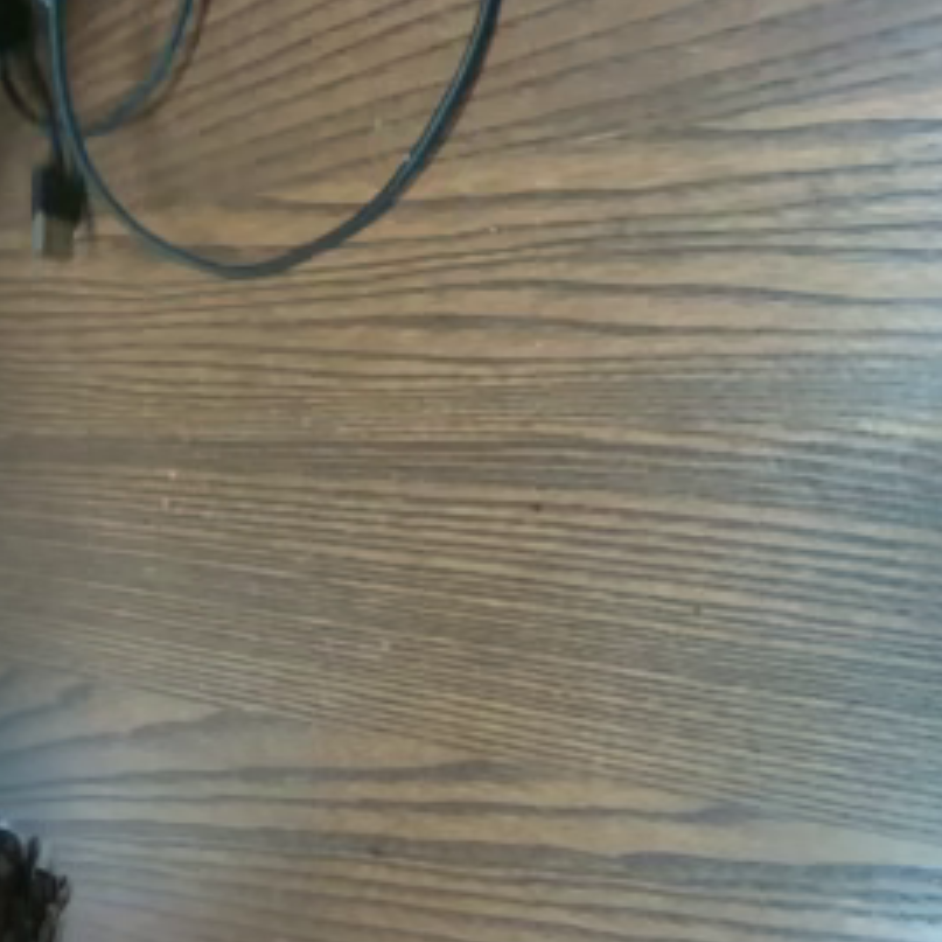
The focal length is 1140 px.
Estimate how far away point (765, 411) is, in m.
0.259
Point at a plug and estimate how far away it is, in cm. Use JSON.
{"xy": [57, 187], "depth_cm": 37.8}
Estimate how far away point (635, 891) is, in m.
0.300
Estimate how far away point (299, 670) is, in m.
0.356
